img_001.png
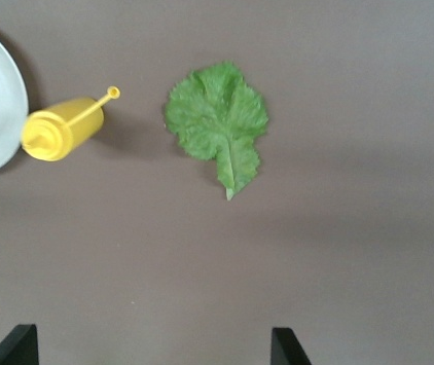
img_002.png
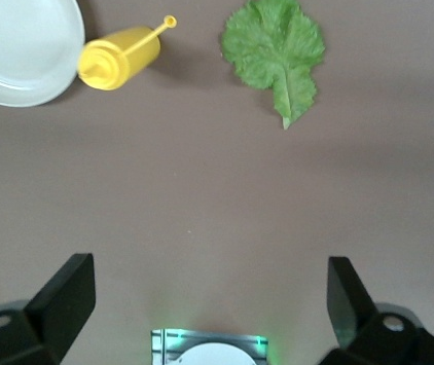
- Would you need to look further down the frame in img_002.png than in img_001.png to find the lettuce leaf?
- No
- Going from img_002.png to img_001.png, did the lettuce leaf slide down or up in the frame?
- Down
